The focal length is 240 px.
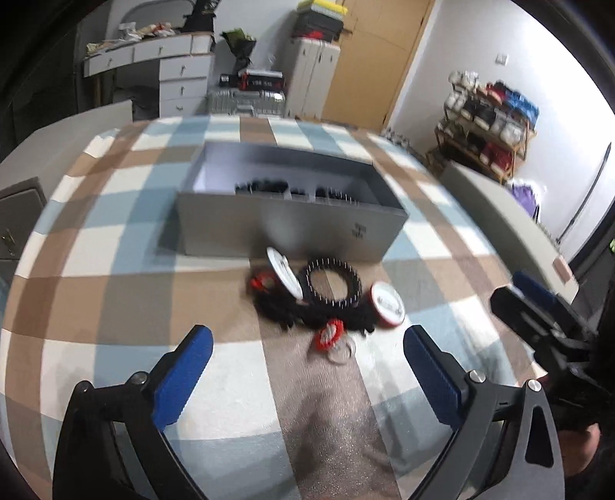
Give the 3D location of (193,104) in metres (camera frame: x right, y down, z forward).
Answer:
(-0.762, -1.059, 1.180)

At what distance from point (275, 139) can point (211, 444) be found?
42.8 centimetres

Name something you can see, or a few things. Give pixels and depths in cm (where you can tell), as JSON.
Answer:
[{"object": "grey open box", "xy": [292, 227], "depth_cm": 17.5}, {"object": "black bead bracelet", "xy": [330, 283]}]

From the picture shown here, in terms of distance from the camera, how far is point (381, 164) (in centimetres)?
41.4

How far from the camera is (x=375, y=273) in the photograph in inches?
8.63

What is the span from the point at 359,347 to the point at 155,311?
0.501 ft

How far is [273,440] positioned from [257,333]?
2.90 inches

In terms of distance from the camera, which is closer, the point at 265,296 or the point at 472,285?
the point at 265,296

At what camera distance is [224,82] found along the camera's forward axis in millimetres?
1055

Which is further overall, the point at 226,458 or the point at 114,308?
the point at 114,308

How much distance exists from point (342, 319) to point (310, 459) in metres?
0.10

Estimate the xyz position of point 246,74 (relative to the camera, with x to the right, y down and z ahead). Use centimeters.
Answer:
(-34.2, -104.7, 97.0)

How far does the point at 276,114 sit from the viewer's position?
1.21m

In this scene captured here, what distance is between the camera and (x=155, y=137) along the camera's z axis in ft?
1.02

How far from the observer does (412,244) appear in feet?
0.87

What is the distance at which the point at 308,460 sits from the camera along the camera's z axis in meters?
0.10

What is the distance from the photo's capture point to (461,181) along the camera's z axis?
1.400 ft

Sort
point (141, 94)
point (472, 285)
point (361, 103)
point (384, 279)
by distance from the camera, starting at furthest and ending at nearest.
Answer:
point (361, 103) > point (141, 94) > point (472, 285) > point (384, 279)
